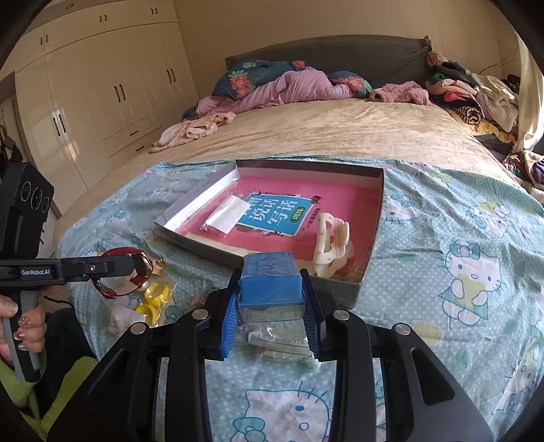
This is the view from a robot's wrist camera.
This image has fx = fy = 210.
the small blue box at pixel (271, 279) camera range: 99 millimeters
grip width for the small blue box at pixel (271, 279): 30 millimeters
